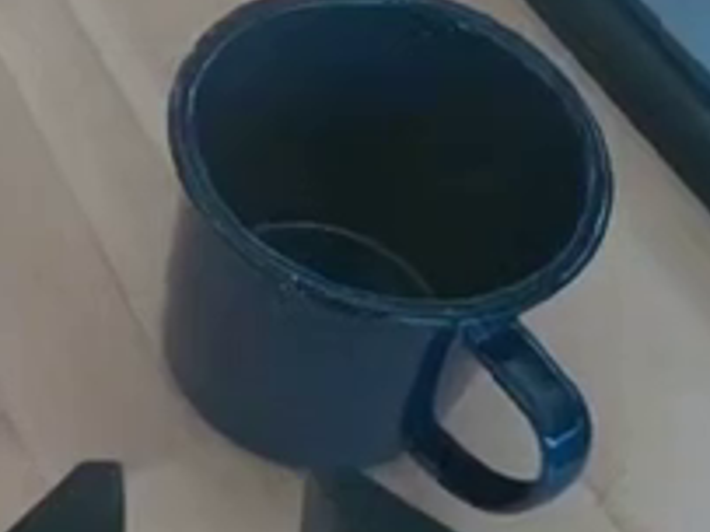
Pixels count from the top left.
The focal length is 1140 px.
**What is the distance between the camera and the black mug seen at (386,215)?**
344 mm

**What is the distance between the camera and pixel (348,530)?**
89 mm

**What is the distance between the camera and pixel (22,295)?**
325 mm

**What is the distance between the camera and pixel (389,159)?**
332 mm

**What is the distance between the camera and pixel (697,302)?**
388 mm

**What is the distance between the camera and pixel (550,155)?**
294 mm

